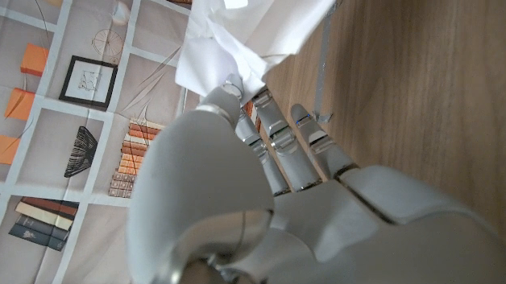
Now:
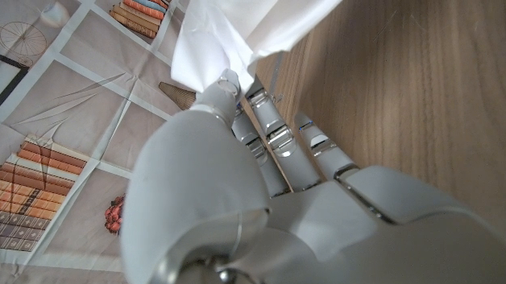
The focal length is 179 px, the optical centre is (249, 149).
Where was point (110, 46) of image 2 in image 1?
[164, 25]
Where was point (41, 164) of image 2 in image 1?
[144, 138]
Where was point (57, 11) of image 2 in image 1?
[121, 10]
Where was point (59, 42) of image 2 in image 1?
[129, 36]
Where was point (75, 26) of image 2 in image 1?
[135, 17]
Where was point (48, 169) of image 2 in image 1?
[149, 141]
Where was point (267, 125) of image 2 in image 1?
moved
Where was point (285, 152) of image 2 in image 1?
moved
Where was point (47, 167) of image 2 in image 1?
[148, 140]
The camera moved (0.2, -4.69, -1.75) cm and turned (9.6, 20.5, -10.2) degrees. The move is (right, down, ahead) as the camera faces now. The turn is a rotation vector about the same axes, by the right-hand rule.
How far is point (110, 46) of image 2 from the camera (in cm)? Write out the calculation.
Match in image 1: (164, 25)
Lens distortion: small, but non-square pixels can throw off triangulation
Depth by eye ≈ 45.9 cm
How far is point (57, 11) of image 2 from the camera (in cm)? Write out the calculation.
Match in image 1: (121, 10)
Lens distortion: small, but non-square pixels can throw off triangulation
Depth by eye ≈ 40.4 cm
